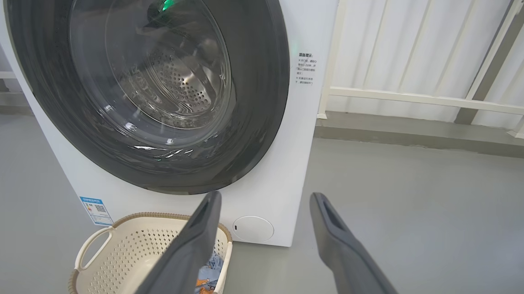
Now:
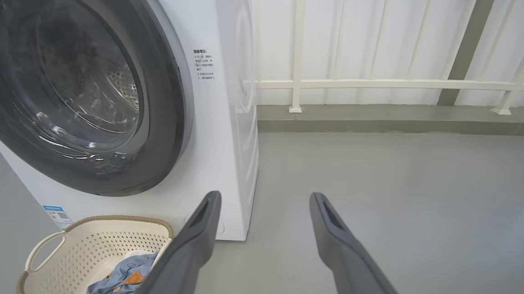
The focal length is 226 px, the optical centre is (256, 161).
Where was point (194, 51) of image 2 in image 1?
[300, 54]
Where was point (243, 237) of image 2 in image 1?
[290, 243]
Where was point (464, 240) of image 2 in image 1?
[496, 257]
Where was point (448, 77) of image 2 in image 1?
[473, 97]
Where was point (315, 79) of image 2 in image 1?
[344, 87]
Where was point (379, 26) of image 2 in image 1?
[413, 41]
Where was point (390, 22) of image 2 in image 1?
[424, 39]
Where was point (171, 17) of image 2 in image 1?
[285, 16]
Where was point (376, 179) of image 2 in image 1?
[406, 192]
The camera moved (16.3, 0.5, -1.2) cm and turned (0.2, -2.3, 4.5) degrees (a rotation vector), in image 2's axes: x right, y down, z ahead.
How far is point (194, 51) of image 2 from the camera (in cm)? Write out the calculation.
Same point in image 1: (300, 54)
Lens distortion: small
Without the rotation = (300, 54) rotated by (-0.2, 2.3, -4.5) degrees = (301, 51)
Shift in x = 301 - 194 = 107 px
Pixels from centre = 301 - 256 = 45 px
Depth = (focal length * move right - pixels from centre * move ahead) / shift = (226 * 16.3 - 45 * (-1.2)) / 107 = (3683.8 - (-54)) / 107 = 3737.8 / 107 = 34.9 cm
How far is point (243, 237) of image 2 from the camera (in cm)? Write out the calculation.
Same point in image 1: (290, 243)
Lens distortion: small
Without the rotation = (290, 243) rotated by (-0.2, 2.3, -4.5) degrees = (306, 241)
Shift in x = 306 - 243 = 63 px
Pixels from centre = 306 - 256 = 50 px
Depth = (focal length * move right - pixels from centre * move ahead) / shift = (226 * 16.3 - 50 * (-1.2)) / 63 = (3683.8 - (-60)) / 63 = 3743.8 / 63 = 59.4 cm
